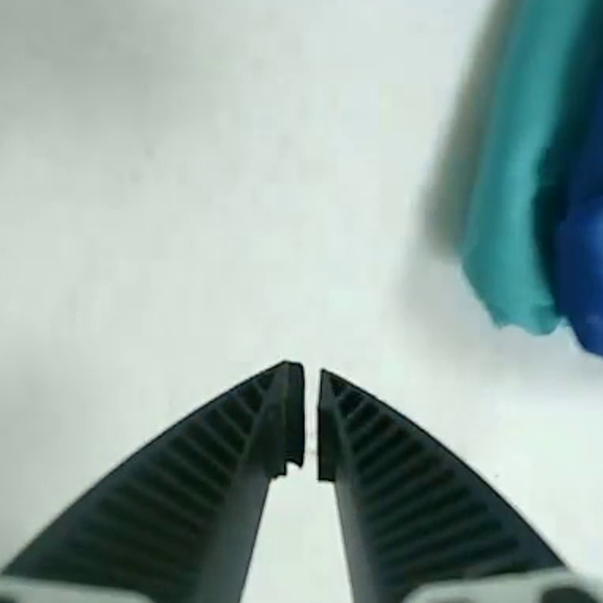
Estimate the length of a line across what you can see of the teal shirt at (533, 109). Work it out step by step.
True size ~ 2.5 cm
Edge pixels: (493, 101), (585, 120)
Apparent size = sqrt((585 - 493)**2 + (120 - 101)**2) = 94 px
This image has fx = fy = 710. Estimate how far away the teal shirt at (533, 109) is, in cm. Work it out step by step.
Depth = focal length * true size / apparent size = 710 * 2.5 / 94 = 18.9 cm
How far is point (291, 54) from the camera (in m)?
0.196
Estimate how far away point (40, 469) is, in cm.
21.5
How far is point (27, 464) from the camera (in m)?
0.215
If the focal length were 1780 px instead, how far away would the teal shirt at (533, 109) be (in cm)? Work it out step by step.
Depth = focal length * true size / apparent size = 1780 * 2.5 / 94 = 47.3 cm
